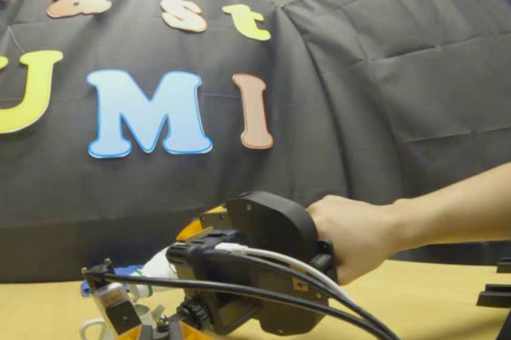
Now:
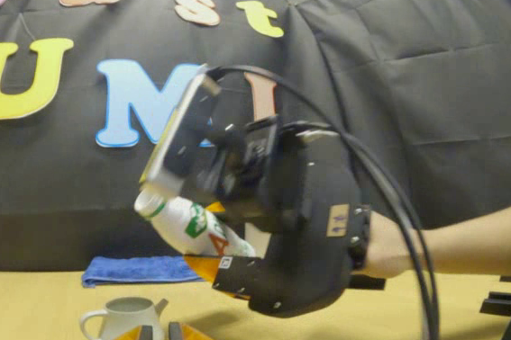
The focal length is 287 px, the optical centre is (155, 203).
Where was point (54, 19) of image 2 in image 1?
[42, 31]
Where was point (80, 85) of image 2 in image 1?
[71, 96]
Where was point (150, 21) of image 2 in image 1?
[137, 29]
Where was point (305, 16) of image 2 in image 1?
[291, 18]
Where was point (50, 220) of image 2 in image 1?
[48, 232]
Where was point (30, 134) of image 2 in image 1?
[23, 147]
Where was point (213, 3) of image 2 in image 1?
[199, 8]
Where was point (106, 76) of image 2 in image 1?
[96, 87]
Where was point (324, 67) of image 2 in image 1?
[313, 68]
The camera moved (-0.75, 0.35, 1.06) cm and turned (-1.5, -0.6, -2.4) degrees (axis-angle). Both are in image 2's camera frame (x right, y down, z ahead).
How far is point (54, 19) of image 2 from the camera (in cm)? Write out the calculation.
Same point in image 1: (42, 31)
Lens distortion: too large to triangulate
Depth ≈ 80.0 cm
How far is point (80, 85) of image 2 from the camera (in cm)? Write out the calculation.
Same point in image 1: (71, 96)
Lens distortion: too large to triangulate
Depth ≈ 80.2 cm
